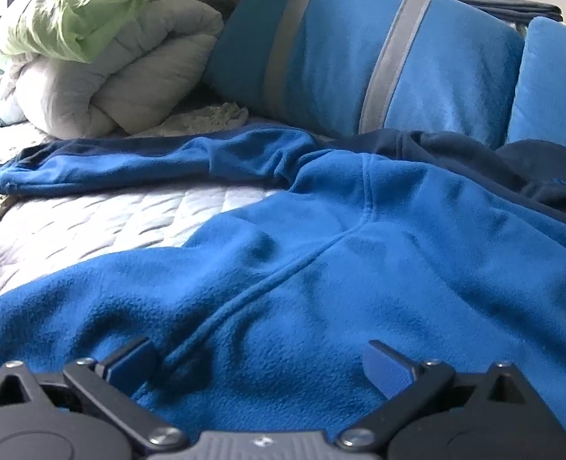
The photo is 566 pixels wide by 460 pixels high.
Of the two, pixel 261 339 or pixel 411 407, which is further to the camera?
pixel 261 339

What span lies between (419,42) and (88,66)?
0.525 meters

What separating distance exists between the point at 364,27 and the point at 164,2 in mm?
365

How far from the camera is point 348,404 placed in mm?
126

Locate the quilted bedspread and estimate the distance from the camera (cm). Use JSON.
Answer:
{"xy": [109, 225], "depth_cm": 27.6}

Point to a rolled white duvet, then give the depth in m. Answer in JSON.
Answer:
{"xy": [122, 83], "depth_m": 0.505}

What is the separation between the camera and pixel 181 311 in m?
0.147

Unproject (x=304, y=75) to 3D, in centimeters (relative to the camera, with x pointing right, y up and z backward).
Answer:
(3.9, 26.4, -51.3)

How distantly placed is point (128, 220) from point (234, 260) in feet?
0.506

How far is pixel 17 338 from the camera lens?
4.03 inches

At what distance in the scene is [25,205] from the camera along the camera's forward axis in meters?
0.310

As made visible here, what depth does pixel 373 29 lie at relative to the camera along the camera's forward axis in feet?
1.430

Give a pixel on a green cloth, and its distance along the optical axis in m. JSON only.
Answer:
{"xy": [83, 13], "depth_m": 0.339}

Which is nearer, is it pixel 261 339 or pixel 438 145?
pixel 261 339

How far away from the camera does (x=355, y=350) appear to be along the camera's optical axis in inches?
5.80

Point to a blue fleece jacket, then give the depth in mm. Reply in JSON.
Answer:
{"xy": [351, 273], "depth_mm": 201}

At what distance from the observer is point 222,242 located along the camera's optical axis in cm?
22.3

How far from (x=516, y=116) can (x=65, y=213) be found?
574 mm

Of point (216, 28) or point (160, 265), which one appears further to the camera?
point (216, 28)

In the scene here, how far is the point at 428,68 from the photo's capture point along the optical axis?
1.319ft

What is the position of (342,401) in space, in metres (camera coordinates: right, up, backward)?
(0.027, -0.074, -0.127)
